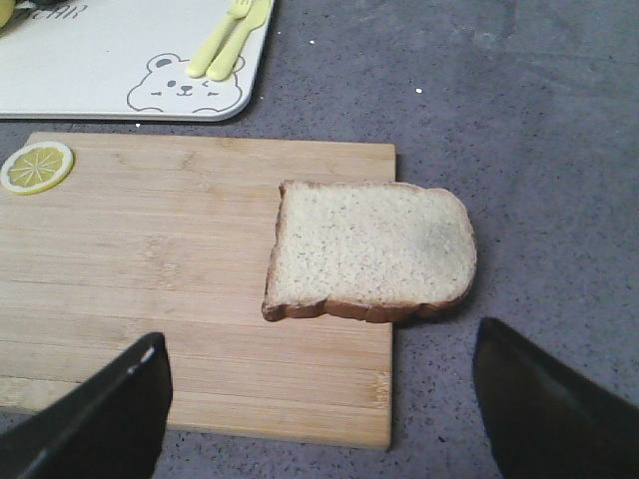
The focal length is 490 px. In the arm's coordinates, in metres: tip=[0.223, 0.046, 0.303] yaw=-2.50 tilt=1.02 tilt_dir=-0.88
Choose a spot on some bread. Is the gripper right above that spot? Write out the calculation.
Bread: pixel (371, 251)
Spot straight below the gripper: below the image
Offset right in the image ~ 0.019 m
Offset up in the image ~ 0.146 m
Image right, in the arm's axes = (cos(yaw), sin(yaw)) = (cos(-2.50), sin(-2.50)) = (-0.801, -0.598)
Image up, in the arm's axes = (-sin(yaw), cos(yaw)) = (0.598, -0.801)
Move = offset right * image right + offset up * image up = 0.019 * (-0.801, -0.598) + 0.146 * (0.598, -0.801) = (0.072, -0.128) m
Goal = tip + move = (0.223, 0.046) + (0.072, -0.128) = (0.295, -0.082) m
Distance to move = sqrt(0.072**2 + (-0.128)**2) = 0.147 m
Lined up (within 0.02 m)? 0.147 >= 0.02, so no
